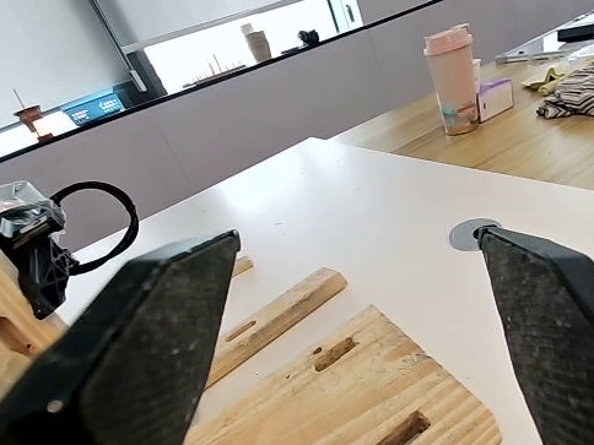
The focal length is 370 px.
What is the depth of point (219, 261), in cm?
8.9
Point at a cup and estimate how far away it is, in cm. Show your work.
Pixel: (448, 49)
Edge pixels: (446, 30), (454, 134)
Apparent size = √((454 − 446)² + (134 − 30)²) = 104 px
Real size ≈ 17.6 cm
Distance = focal length × real size / apparent size = 370 × 17.6 / 104 = 62.6 cm
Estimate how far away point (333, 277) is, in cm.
39.9
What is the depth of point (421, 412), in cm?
20.8
